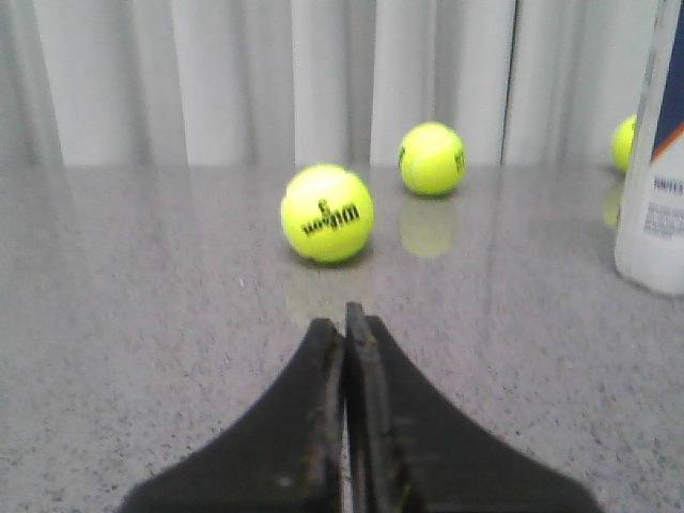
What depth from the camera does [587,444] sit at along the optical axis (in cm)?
22.3

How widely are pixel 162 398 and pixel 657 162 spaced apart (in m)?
0.307

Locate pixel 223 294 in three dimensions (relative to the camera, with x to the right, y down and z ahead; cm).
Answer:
(-8.1, 4.2, 35.7)

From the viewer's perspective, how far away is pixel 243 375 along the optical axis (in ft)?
0.895

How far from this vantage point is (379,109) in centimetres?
62.5

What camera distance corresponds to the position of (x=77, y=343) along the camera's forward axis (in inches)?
12.05

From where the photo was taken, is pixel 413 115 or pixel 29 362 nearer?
pixel 29 362

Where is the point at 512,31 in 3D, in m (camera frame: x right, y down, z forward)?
(0.193, -0.229, 0.601)

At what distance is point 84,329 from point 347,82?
0.423m

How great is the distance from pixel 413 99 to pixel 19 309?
461mm

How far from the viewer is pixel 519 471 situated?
62 millimetres

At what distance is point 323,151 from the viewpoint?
0.650 meters

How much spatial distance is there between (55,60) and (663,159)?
2.072 feet

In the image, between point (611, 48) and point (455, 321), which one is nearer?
point (455, 321)

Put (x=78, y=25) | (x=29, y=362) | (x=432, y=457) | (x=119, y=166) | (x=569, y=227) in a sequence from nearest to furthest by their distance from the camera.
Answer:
(x=432, y=457)
(x=29, y=362)
(x=569, y=227)
(x=78, y=25)
(x=119, y=166)

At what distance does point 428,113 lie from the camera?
0.645 metres

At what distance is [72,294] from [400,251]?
0.239 metres

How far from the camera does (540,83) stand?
0.618m

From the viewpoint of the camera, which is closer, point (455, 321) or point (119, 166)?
point (455, 321)

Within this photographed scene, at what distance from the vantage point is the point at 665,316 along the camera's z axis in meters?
0.314

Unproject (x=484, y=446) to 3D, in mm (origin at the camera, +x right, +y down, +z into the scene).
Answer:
(19, 28, 69)

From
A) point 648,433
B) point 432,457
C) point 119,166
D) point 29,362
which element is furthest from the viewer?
point 119,166

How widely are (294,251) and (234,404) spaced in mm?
181
